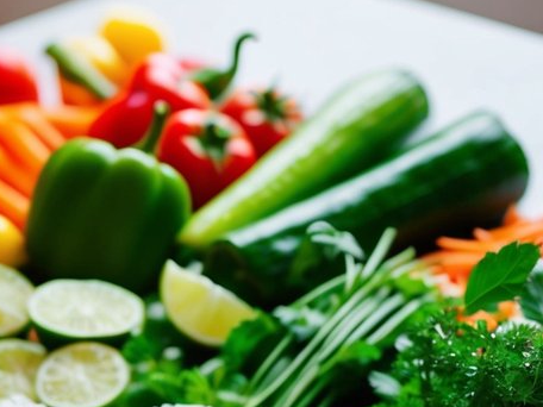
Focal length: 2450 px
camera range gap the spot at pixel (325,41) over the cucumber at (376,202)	28.9 cm
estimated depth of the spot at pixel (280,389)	94.2 cm
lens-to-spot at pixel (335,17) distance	137.0 cm
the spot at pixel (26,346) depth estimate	97.4 cm
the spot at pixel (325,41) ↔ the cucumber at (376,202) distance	30.6 cm
